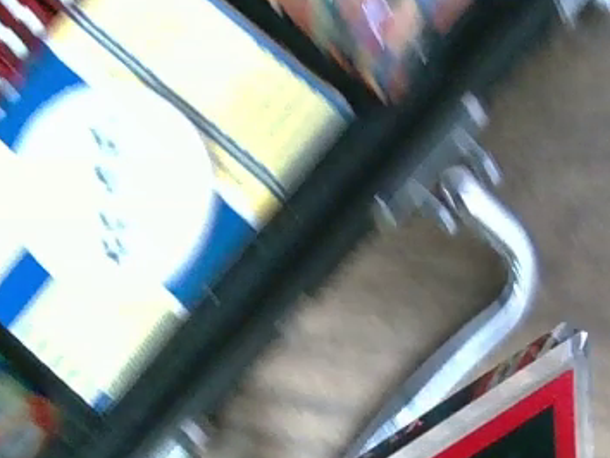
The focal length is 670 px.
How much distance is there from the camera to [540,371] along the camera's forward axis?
8.0 cm

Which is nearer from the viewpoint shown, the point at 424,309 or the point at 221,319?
the point at 221,319

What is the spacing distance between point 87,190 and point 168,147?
0.021 metres

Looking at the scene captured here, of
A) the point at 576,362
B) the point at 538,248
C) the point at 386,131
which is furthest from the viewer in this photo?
the point at 538,248

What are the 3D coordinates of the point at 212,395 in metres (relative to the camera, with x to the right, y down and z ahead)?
(-0.020, 0.036, 0.145)

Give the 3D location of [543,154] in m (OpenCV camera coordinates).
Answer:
(0.061, -0.019, 0.168)

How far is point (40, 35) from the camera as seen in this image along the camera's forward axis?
177 mm

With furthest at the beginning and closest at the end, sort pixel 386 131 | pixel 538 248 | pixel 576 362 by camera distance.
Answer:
1. pixel 538 248
2. pixel 386 131
3. pixel 576 362

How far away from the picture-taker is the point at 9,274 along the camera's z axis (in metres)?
0.162

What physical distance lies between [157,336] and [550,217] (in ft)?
0.327

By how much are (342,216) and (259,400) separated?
0.201 feet

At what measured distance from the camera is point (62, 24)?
16.7 cm

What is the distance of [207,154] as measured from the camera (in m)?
0.156

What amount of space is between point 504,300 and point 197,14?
0.098 meters

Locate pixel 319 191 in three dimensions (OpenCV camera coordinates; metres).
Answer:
(0.003, -0.007, 0.142)

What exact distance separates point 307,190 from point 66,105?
6.2 cm

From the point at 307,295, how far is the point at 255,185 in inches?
1.09

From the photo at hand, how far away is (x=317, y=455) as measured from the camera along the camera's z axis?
0.558ft

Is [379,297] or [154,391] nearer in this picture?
[154,391]

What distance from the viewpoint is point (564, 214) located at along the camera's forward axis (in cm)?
16.5

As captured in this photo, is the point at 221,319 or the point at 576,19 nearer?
the point at 221,319

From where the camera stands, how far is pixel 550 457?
81mm

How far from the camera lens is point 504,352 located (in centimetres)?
16.4
